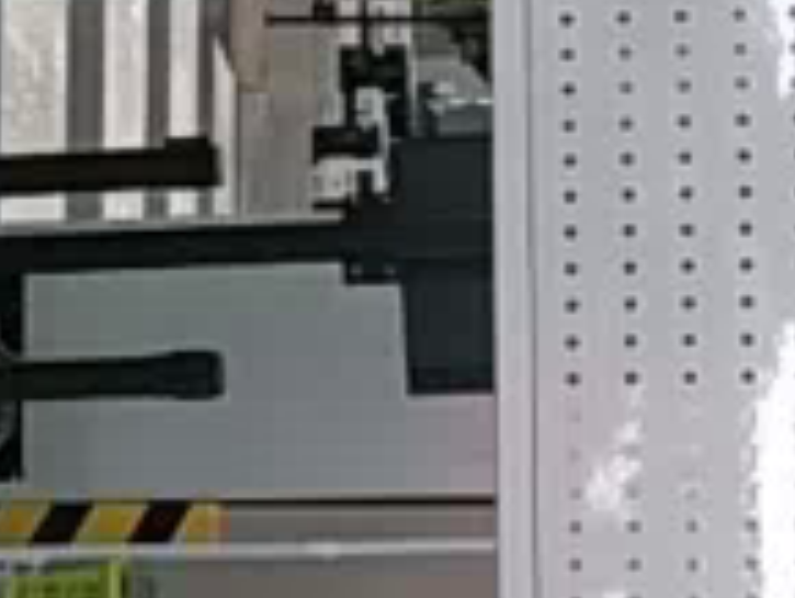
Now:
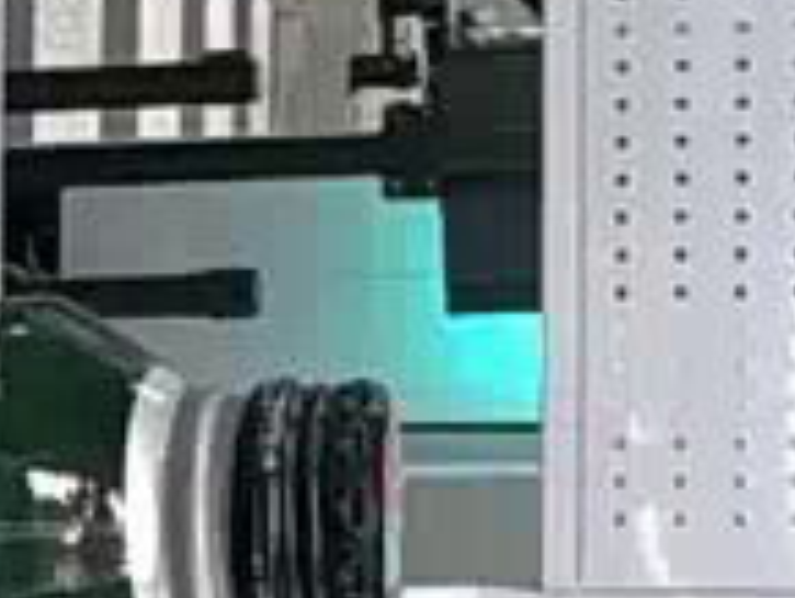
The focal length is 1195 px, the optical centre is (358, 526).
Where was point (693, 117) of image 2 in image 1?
[640, 244]
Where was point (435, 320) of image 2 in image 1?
[398, 401]
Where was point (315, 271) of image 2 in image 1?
[277, 352]
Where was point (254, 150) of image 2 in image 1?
[213, 238]
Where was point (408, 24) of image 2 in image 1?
[369, 96]
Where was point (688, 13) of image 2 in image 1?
[633, 144]
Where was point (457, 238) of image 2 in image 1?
[417, 323]
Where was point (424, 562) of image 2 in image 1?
out of view
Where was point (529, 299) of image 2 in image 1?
[489, 380]
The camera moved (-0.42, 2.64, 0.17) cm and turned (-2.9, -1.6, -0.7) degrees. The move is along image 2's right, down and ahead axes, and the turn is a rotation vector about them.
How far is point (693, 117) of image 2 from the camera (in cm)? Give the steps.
In image 1: (640, 244)
Lens distortion: small
With the camera's turn undone = (640, 244) rotated by (2.9, 1.6, 0.7) degrees = (683, 181)
Disparity in y = 181 - 117 = 64 px
Pixels from centre = 181 - 526 = -345 px
Depth = (focal length × move down - pixels from centre × move ahead) / disparity = (1195 × 2.64 - (-345) × 0.17) / 64 = (3154.8 - (-58.65)) / 64 = 3213.45 / 64 = 50.2 cm
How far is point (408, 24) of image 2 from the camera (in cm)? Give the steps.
In image 1: (369, 96)
Lens distortion: small
With the camera's turn undone = (369, 96) rotated by (2.9, 1.6, 0.7) degrees = (409, 26)
Disparity in y = 26 - 24 = 2 px, too small to triangulate
Estimated depth ≈ 867.4 cm
